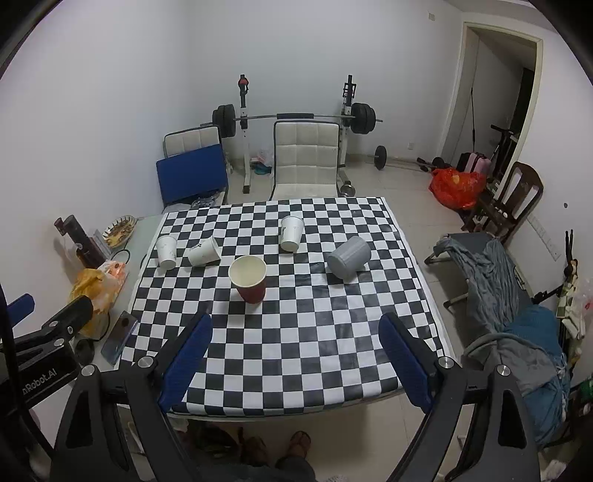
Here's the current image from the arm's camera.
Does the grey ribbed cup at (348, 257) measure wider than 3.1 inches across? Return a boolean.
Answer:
true
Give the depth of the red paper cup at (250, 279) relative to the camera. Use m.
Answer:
Looks like 0.526 metres.
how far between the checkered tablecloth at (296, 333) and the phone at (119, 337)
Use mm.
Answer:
That's roughly 515 millimetres.
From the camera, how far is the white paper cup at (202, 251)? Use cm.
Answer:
I'd say 62.9 centimetres.
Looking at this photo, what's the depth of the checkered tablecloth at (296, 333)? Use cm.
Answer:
Estimated at 53.8 centimetres.
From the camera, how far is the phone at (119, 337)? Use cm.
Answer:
47.8 centimetres from the camera.
